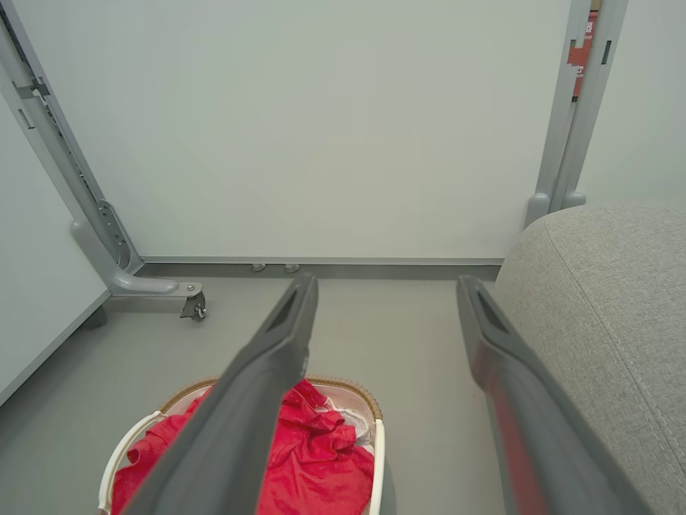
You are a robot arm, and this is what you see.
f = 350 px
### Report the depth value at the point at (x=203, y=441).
2.4 in

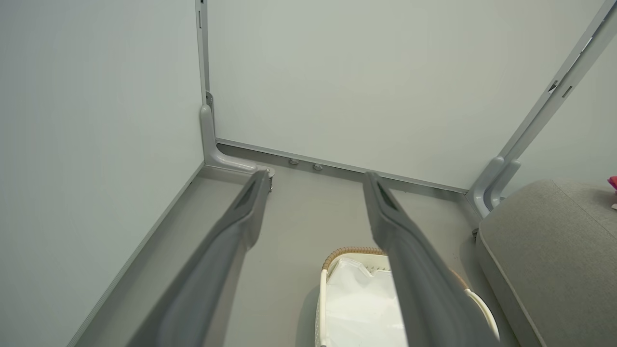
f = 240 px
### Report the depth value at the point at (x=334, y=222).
29.8 in

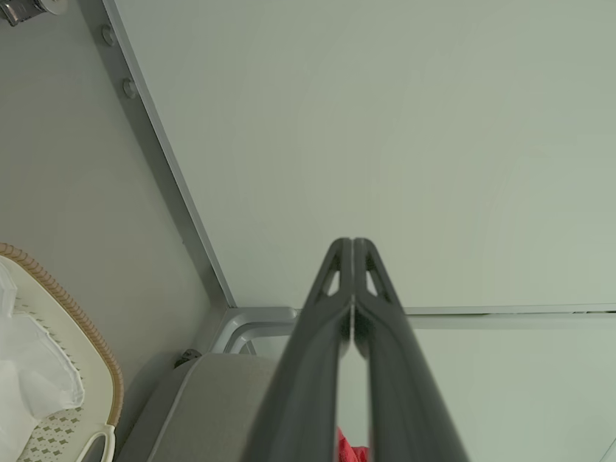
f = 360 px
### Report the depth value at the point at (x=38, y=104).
23.6 in

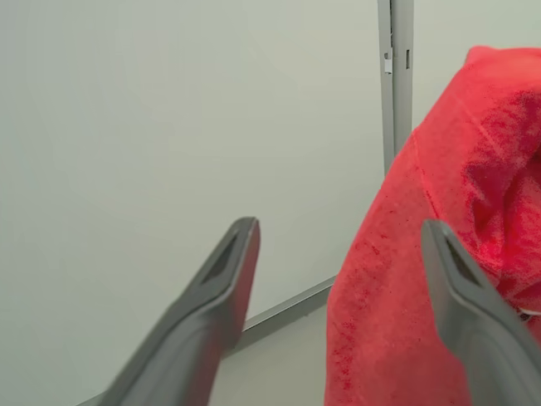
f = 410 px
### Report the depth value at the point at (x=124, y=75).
23.0 in

